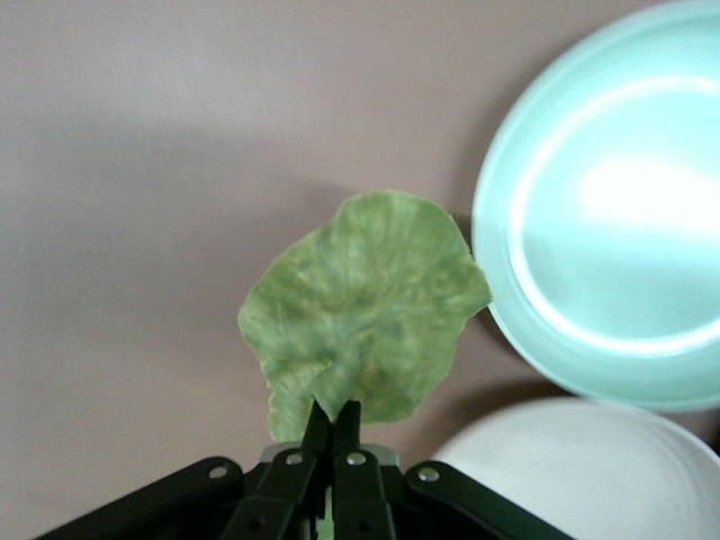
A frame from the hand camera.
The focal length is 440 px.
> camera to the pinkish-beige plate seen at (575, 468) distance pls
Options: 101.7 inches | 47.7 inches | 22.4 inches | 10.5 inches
10.5 inches
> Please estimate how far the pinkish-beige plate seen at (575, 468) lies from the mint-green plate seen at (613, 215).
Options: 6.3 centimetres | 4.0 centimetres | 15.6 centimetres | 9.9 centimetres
15.6 centimetres
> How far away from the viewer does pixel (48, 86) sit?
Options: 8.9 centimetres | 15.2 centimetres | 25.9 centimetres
25.9 centimetres
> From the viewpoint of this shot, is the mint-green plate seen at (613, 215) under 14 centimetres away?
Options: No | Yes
No
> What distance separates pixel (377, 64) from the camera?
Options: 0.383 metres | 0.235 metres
0.235 metres
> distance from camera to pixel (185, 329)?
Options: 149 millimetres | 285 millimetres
285 millimetres
